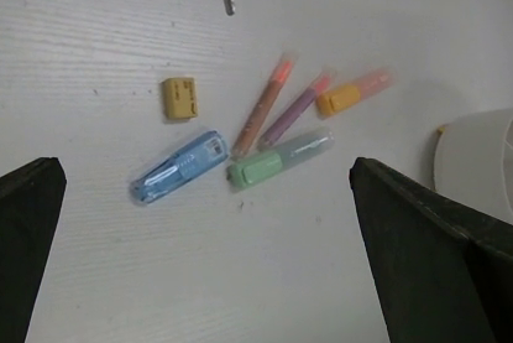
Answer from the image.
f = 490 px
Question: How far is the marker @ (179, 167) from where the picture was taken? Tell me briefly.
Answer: Roughly 372 mm.

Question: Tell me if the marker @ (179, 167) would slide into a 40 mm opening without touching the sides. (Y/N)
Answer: Y.

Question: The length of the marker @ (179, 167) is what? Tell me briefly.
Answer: Around 86 mm long.

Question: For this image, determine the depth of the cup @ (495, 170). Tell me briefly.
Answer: Maybe 475 mm.

